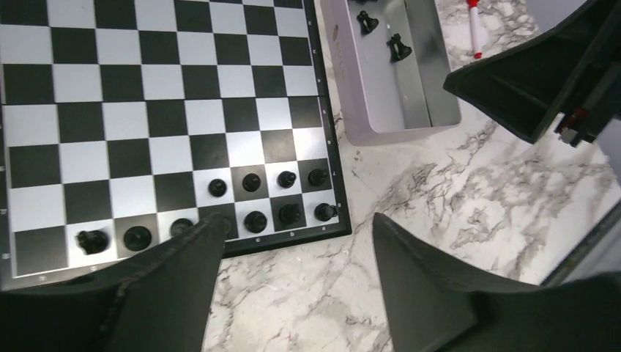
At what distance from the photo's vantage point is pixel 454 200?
381 millimetres

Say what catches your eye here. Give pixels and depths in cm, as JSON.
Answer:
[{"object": "board", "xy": [146, 95], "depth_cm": 26.8}]

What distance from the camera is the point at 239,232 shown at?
27.8cm

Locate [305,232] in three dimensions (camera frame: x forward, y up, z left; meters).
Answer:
(0.298, -0.049, 0.007)

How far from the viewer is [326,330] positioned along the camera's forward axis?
308mm

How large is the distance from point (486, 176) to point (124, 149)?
404 mm

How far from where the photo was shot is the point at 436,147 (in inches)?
15.11

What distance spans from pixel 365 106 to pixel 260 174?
0.117 m

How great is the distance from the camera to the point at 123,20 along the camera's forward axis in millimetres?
270

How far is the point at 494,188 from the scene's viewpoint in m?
0.405

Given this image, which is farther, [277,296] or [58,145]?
[277,296]

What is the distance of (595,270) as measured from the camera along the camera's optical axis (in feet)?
1.448

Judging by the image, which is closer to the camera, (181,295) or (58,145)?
(181,295)

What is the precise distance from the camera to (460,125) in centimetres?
40.1

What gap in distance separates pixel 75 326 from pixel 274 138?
0.256 metres

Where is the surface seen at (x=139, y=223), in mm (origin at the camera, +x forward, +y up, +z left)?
(253, -35, 140)

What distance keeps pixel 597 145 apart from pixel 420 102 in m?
0.332

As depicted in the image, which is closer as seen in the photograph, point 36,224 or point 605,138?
point 36,224
